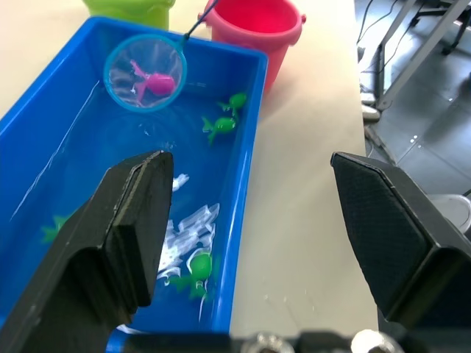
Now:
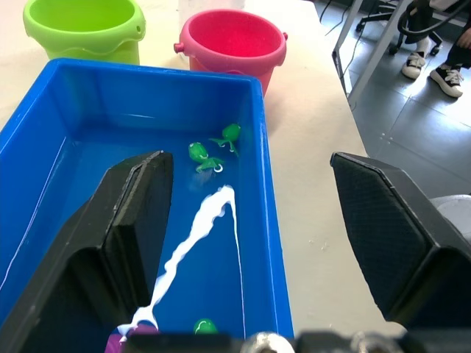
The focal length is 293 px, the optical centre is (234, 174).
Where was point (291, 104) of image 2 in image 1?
[304, 86]
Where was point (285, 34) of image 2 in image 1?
[303, 15]
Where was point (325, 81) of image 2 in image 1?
[344, 69]
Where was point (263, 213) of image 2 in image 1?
[241, 165]
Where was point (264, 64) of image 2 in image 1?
[275, 42]
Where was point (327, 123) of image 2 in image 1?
[334, 107]
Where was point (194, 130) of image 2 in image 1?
[205, 95]
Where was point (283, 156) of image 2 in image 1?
[284, 130]
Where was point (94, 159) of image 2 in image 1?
[117, 108]
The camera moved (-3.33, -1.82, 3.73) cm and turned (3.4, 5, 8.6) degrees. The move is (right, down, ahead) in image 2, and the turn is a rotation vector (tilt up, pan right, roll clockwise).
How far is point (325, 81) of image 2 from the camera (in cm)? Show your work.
Same point in image 1: (344, 69)
Lens distortion: small
With the camera's turn undone = (344, 69) rotated by (-3.4, -5, -8.6) degrees = (299, 78)
Parallax in x = 299 - 325 = -26 px
Pixels from centre = 299 - 234 = 65 px
Depth = (focal length × move right - pixels from centre × move ahead) / parallax = (293 × (-3.33) - 65 × 3.73) / (-26) = (-975.69 - 242.45) / (-26) = -1218.14 / (-26) = 46.9 cm
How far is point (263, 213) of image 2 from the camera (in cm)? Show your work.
Same point in image 1: (241, 165)
Lens distortion: small
With the camera's turn undone = (241, 165) rotated by (-3.4, -5, -8.6) degrees = (215, 183)
Parallax in x = 215 - 263 = -48 px
Pixels from centre = 215 - 234 = -19 px
Depth = (focal length × move right - pixels from centre × move ahead) / parallax = (293 × (-3.33) - (-19) × 3.73) / (-48) = (-975.69 - (-70.87)) / (-48) = -904.82 / (-48) = 18.9 cm
